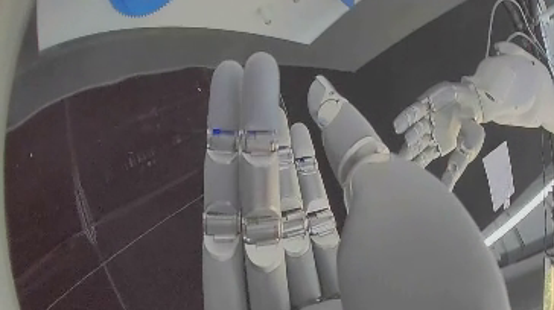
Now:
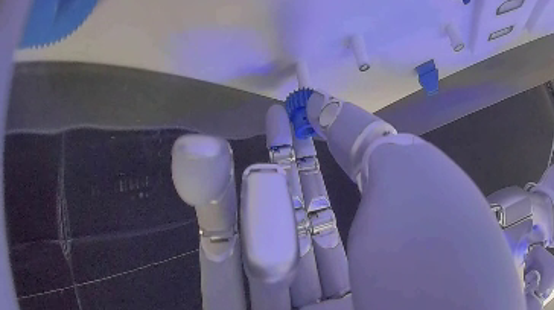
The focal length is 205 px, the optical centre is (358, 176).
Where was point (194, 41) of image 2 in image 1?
[208, 7]
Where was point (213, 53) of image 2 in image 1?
[216, 11]
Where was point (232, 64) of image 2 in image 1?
[225, 15]
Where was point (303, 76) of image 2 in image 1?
[266, 15]
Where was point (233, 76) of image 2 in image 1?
[226, 22]
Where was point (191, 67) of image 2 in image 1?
[205, 21]
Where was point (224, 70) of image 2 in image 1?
[221, 19]
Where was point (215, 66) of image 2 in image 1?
[217, 18]
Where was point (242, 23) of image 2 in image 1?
out of view
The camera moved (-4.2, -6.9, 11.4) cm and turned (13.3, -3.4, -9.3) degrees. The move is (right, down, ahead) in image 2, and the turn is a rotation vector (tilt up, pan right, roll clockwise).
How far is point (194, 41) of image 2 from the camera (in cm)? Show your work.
Match in image 1: (208, 7)
Lens distortion: too large to triangulate
Depth by eye: about 7.4 cm
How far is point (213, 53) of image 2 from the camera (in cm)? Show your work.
Match in image 1: (216, 11)
Lens distortion: too large to triangulate
Depth by eye: about 8.8 cm
